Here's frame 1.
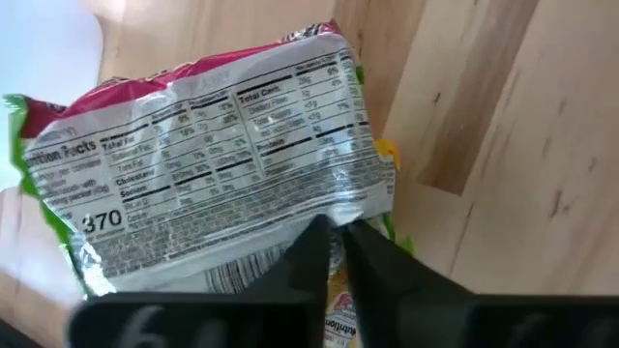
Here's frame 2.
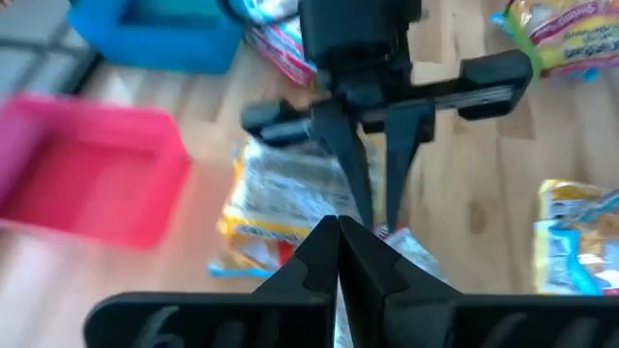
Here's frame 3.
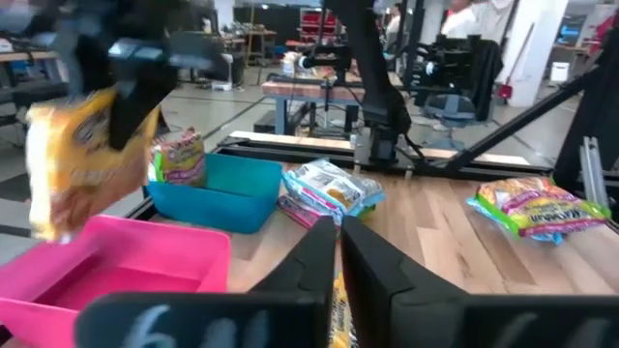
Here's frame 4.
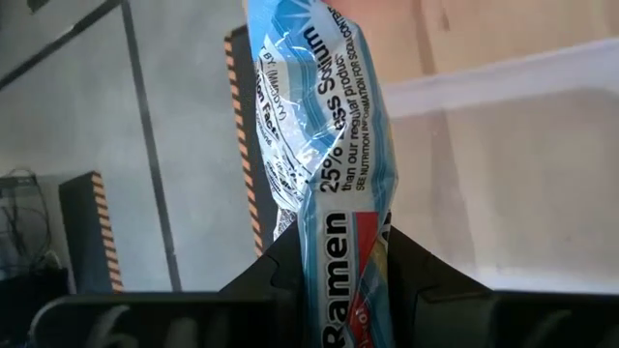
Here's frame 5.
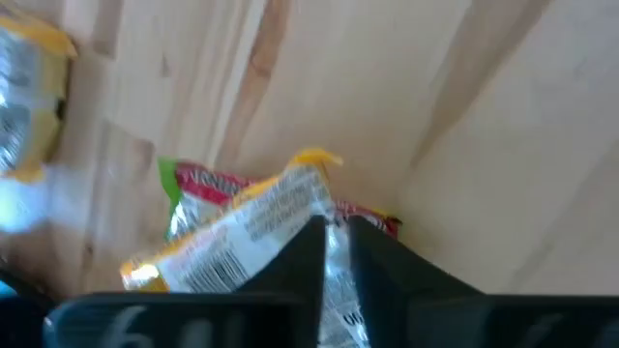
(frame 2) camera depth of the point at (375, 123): 8.4 inches
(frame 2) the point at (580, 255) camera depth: 9.1 inches
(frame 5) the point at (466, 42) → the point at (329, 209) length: 4.0 inches
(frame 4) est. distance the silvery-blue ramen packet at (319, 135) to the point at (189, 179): 61.3 inches
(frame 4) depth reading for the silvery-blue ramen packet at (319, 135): 2.6 inches
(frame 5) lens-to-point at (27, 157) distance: 8.3 inches
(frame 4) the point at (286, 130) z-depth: 3.0 inches
